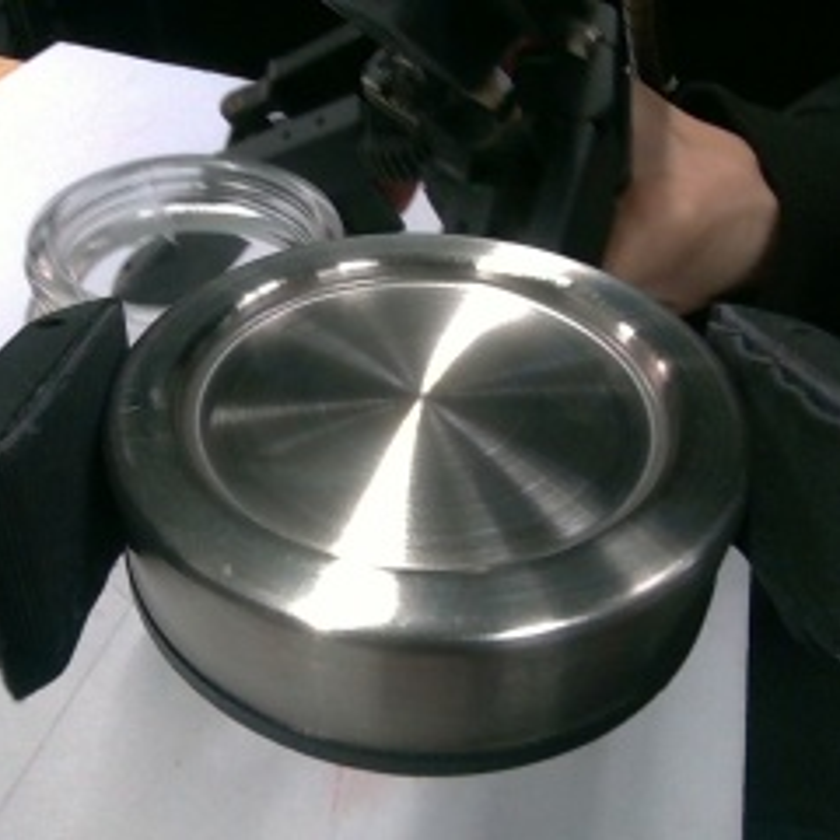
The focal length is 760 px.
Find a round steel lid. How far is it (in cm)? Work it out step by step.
Position in the image: (425, 460)
Edges: (127, 502), (736, 502)
Size in the image = 736 - 127 = 609 px
Real size ~ 6.3 cm
Distance from the camera = focal length * real size / size in the image = 760 * 6.3 / 609 = 7.9 cm
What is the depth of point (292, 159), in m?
0.190
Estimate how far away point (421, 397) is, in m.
0.091
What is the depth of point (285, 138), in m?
0.192
